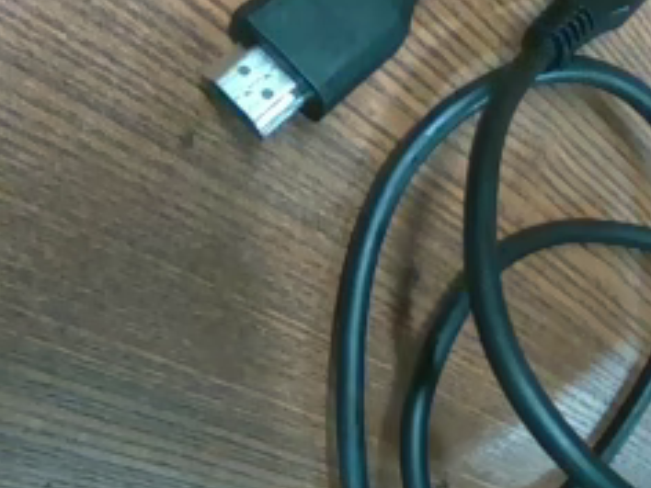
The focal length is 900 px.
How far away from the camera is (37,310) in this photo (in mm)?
141

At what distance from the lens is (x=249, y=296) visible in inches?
6.37

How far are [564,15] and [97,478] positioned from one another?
0.126 meters

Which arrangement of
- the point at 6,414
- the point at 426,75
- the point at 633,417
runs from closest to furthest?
the point at 6,414, the point at 426,75, the point at 633,417

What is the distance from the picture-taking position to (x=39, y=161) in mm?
136

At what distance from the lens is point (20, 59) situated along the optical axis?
13.2 centimetres

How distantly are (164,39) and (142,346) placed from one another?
5.0cm

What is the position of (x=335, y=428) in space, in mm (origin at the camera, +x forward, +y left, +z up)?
(180, -2, -38)

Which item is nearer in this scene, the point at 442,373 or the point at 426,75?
the point at 426,75

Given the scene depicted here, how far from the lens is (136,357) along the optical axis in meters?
0.152

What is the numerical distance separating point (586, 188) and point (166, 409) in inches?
4.36

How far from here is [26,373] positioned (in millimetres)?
142

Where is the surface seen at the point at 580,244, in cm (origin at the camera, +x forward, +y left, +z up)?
(20.5, -5.9, 0.0)

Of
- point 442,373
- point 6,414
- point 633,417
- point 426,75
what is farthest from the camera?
point 633,417

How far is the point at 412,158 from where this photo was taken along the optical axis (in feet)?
0.559

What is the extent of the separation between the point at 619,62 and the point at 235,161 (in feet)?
0.329

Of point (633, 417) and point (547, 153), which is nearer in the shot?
point (547, 153)

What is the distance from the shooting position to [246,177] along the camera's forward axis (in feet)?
0.513

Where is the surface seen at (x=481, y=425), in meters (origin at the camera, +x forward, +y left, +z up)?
(0.206, -0.037, -0.043)

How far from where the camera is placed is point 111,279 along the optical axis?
14.7 cm

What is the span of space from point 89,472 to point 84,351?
0.022 m

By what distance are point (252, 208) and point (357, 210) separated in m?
0.023
